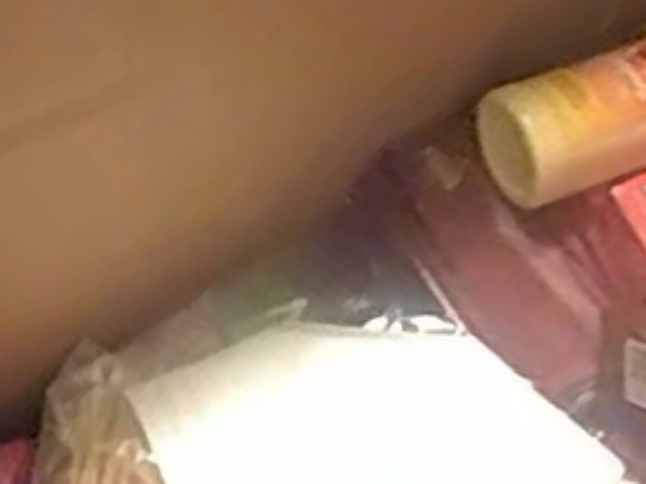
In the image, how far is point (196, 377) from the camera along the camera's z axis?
0.453 meters

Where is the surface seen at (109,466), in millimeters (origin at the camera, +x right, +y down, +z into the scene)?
(-69, 72, 446)

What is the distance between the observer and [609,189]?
44.5cm

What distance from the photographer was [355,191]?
0.503 m

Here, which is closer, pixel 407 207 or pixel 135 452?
pixel 135 452

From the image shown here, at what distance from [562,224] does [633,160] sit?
0.032m

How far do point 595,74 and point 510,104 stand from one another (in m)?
0.030

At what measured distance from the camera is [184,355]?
1.505 ft

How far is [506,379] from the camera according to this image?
44.3 centimetres

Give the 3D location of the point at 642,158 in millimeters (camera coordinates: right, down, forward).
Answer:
(104, -27, 455)

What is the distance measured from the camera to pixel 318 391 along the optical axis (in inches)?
17.65

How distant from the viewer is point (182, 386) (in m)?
0.450

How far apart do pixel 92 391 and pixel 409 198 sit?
5.15 inches

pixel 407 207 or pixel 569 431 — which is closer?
pixel 569 431

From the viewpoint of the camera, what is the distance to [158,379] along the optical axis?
1.484 feet

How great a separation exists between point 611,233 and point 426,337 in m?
0.069

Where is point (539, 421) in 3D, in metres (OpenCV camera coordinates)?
(0.066, 0.055, 0.430)

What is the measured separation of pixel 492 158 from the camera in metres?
0.475

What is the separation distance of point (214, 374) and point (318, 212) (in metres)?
0.081
